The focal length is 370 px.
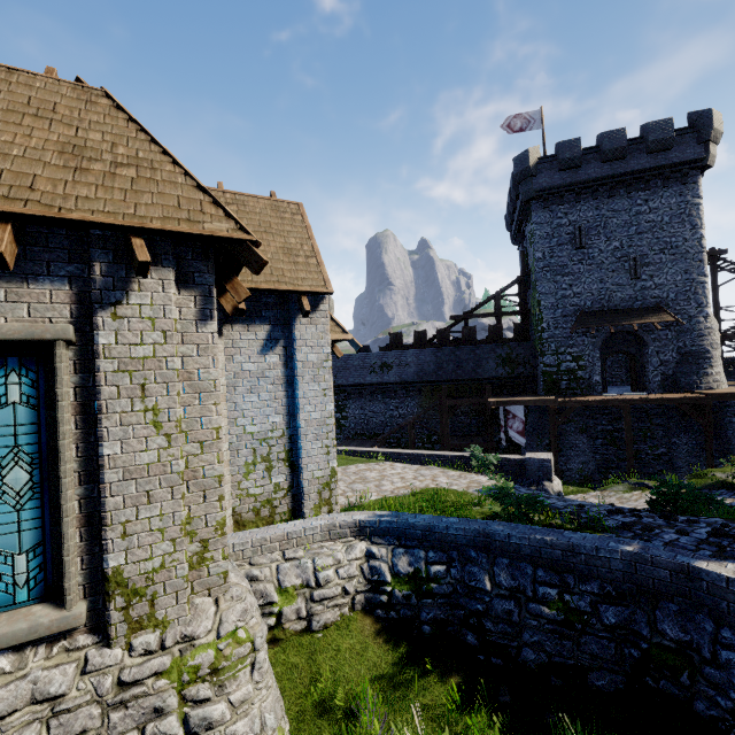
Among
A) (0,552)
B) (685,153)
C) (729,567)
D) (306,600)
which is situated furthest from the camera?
(685,153)

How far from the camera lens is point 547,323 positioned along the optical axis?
84.3 ft

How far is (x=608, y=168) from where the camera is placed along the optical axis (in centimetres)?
2416

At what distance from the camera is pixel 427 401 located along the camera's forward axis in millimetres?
30062

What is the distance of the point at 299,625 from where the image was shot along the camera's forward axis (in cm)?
688

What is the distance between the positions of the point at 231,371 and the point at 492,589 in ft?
23.3

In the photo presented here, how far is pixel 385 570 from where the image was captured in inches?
289

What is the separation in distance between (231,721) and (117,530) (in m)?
3.20

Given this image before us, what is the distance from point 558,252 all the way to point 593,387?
958cm

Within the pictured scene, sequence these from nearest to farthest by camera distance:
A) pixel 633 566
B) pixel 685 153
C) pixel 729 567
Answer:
pixel 729 567 < pixel 633 566 < pixel 685 153

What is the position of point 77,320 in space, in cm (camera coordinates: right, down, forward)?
(-395, -63, 501)

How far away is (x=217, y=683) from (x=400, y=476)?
877 centimetres

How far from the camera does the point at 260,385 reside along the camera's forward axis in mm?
9031

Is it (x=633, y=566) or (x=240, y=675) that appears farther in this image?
(x=633, y=566)

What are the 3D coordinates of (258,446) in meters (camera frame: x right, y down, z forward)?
(-2.65, 1.92, 8.96)

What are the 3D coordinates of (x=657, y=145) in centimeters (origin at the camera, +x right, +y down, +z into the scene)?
(1816, -1392, 2302)

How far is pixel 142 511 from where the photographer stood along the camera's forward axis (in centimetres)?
509

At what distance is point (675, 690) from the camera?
5.36m

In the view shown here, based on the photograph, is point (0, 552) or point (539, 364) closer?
point (0, 552)

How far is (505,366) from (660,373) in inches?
373

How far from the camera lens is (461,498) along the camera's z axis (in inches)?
408

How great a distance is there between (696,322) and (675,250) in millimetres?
4710
